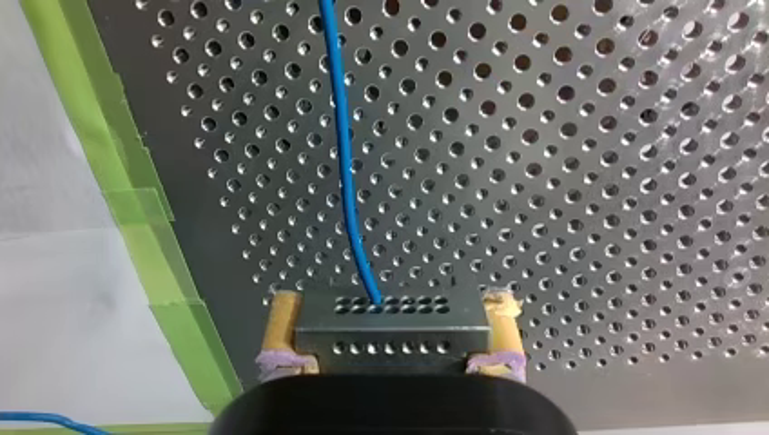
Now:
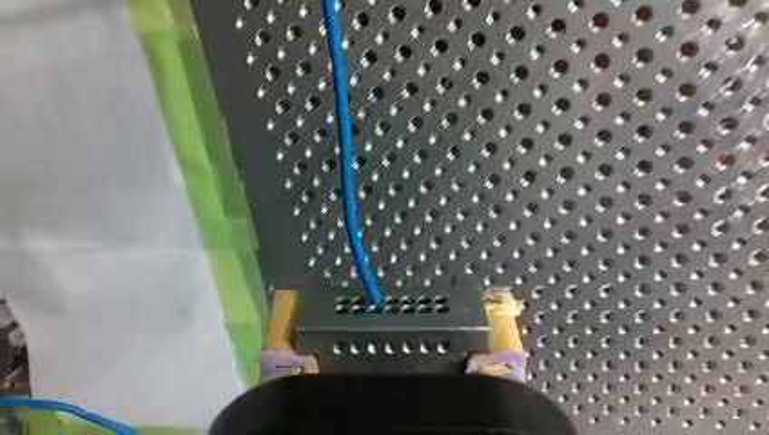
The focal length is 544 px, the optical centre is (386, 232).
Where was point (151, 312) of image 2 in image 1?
[68, 302]
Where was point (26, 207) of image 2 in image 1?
out of view
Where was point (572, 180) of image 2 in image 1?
[495, 121]
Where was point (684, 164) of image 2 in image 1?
[607, 95]
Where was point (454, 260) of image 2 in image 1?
[384, 217]
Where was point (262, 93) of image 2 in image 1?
[158, 47]
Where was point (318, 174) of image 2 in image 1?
[230, 134]
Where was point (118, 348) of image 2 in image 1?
[39, 345]
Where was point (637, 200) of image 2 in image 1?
[563, 137]
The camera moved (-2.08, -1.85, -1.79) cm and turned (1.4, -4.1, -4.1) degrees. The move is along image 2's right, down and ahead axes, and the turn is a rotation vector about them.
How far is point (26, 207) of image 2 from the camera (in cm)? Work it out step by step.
Match in image 1: out of view, so can't triangulate
Depth by eye ≈ 39.7 cm
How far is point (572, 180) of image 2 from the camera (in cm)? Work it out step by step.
Match in image 1: (495, 121)
Lens distortion: small
Corrected for the turn = (495, 121) rotated by (-1.4, 4.1, 4.1) degrees = (543, 143)
Shift in y = 143 − 180 = -37 px
Pixels from centre = 143 − 232 = -89 px
Depth = (focal length × move down − pixels from centre × move ahead) / shift = (544 × (-1.85) − (-89) × (-1.79)) / (-37) = (-1006.4 − 159.31) / (-37) = -1165.71 / (-37) = 31.5 cm
